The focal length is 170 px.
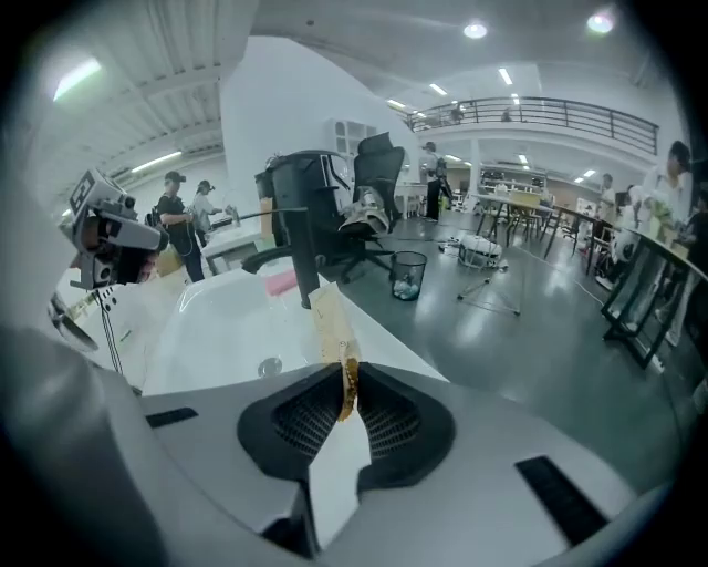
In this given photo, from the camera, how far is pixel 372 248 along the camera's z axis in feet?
4.94

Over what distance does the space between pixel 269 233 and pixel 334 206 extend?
111.4 centimetres

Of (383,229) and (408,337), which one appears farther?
(383,229)

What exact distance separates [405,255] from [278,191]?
4.310ft

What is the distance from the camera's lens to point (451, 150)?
3.99 meters

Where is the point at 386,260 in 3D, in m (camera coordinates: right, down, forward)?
(0.315, -0.189, 1.593)

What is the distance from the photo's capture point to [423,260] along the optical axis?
1.00m

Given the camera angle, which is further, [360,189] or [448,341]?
[360,189]

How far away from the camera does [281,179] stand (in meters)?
1.30

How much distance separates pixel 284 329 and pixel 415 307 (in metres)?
0.83

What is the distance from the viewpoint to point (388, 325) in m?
0.91

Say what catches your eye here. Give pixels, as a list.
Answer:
- packet (330, 322)

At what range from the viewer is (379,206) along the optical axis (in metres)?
1.26

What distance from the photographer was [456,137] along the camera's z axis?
367.4 cm

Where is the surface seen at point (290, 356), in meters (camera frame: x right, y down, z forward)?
(-0.148, 0.176, 0.354)

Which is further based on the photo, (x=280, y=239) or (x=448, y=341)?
(x=280, y=239)

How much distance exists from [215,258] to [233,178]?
1127 millimetres

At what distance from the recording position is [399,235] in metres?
2.40
